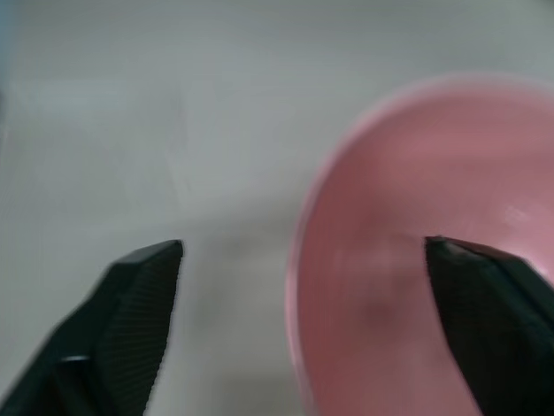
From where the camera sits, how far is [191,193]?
13.8cm

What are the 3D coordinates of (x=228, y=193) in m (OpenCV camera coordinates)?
(-0.019, -0.006, 0.139)

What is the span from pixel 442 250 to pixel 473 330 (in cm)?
2.3

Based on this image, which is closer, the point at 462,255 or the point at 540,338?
the point at 540,338

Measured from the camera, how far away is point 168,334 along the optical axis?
0.088 metres

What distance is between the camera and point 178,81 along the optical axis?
0.499ft

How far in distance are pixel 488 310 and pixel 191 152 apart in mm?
116

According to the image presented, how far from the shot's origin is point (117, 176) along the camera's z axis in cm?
13.7

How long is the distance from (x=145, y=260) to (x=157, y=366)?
0.026m

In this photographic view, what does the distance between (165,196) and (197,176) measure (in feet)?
0.048

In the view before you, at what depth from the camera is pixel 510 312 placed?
2.49 inches

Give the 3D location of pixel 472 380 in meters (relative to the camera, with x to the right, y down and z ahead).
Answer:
(0.043, 0.038, 0.076)

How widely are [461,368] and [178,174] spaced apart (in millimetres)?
114

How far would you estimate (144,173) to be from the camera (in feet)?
0.455

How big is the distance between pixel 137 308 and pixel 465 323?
7.1 centimetres

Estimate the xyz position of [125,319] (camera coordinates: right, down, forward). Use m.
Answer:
(-0.029, 0.021, 0.066)

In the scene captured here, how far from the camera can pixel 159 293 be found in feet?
0.275

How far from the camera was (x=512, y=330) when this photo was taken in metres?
0.063

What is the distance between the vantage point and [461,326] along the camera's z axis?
3.15 inches
